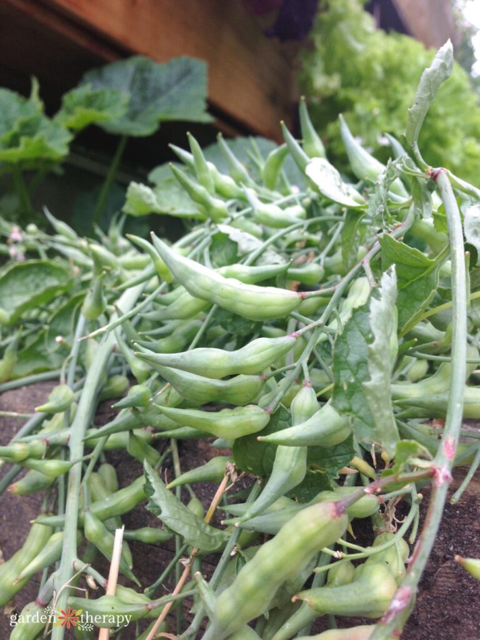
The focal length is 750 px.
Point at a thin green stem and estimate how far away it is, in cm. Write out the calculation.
Position in the image: (77, 454)
Endpoints: (52, 638), (129, 290)
Span in pixels = √((129 - 52)² + (638 - 290)²) = 356 px
Actual span ≈ 13.4 cm
Depth = focal length × actual span / span in pixels = 750 × 13.4 / 356 = 28.2 cm
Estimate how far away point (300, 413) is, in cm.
22.2
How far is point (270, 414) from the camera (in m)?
0.232
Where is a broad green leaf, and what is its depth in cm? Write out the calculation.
Position in the image: (382, 362)
Endpoints: (383, 273), (387, 452)
Span in pixels = √((387 - 383)² + (452 - 273)²) = 179 px
Actual span ≈ 4.6 cm
Depth = focal length × actual span / span in pixels = 750 × 4.6 / 179 = 19.3 cm
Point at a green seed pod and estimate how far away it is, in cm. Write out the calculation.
Position in the image: (225, 359)
Endpoints: (139, 356), (292, 346)
Span in pixels = √((292 - 139)² + (356 - 346)²) = 153 px
Actual span ≈ 4.7 cm
Depth = focal length × actual span / span in pixels = 750 × 4.7 / 153 = 23.0 cm
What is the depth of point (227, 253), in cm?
30.8
